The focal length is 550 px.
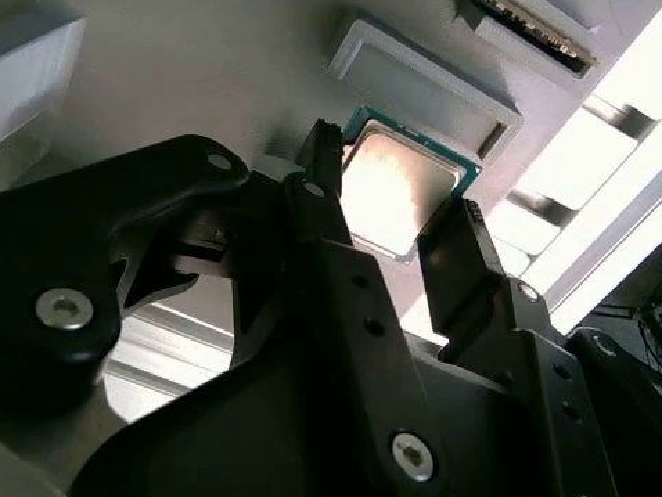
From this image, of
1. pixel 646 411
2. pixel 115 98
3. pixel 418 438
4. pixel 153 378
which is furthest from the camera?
pixel 153 378

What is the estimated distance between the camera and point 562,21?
0.132m

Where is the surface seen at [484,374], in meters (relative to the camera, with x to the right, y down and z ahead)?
(0.029, 0.024, 0.103)

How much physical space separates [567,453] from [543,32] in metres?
0.099

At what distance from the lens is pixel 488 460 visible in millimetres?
76

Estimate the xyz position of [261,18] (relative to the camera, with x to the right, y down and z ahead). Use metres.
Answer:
(-0.020, -0.066, 0.155)

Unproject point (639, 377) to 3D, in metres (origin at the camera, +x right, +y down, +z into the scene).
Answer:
(0.060, 0.025, 0.105)

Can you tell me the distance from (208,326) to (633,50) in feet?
0.614

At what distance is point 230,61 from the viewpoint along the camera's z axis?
0.532 feet

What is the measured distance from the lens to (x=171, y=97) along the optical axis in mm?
169

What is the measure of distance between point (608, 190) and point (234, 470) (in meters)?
0.173

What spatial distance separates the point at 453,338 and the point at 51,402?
0.287 feet

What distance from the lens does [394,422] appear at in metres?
0.067

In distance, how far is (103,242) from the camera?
79mm

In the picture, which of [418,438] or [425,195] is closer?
[418,438]

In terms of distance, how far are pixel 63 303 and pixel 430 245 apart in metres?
0.105

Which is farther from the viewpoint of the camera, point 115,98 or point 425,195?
point 115,98

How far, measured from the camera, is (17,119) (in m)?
0.153

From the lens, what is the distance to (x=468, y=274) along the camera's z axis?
131 mm

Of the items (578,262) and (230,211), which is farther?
(578,262)

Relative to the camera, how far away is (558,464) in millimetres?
72

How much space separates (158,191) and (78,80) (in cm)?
9.9

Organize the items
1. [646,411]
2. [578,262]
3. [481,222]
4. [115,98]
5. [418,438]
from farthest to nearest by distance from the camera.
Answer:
[578,262] → [115,98] → [481,222] → [646,411] → [418,438]
